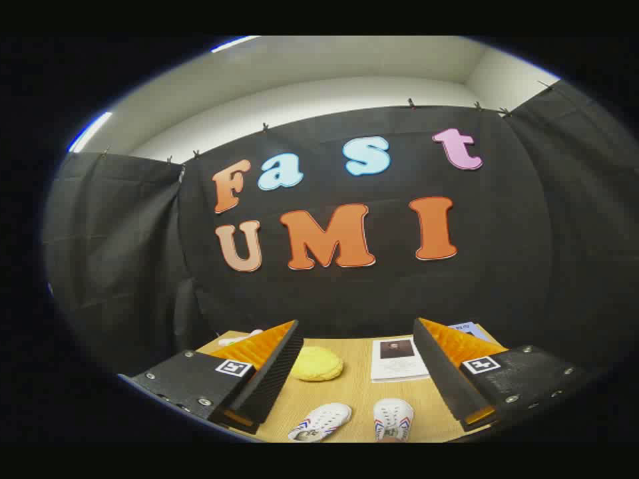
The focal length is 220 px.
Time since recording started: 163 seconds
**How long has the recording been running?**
The recording has been running for 163 seconds.

**How far into the scene is the surface at (337, 369), counting from the camera? I need it in millimeters. Just the number.**
519

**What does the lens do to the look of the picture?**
Fisheye distortion with dark, rounded edges

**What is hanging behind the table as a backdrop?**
Black cloth or sheeting

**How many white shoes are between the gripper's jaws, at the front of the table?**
Two

**Which sits further from the lens, the wooden table near (358, 389) or the surface at (209, 138)?**
surface at (209, 138)

